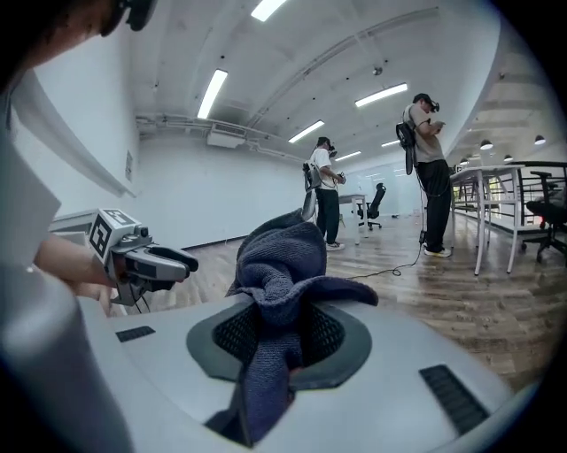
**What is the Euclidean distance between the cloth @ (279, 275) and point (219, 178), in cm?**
about 369.1 cm

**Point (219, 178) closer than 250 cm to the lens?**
no

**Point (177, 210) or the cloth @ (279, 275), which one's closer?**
the cloth @ (279, 275)

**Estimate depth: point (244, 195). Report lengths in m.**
about 3.581 m

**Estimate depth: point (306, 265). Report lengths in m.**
about 0.107 m

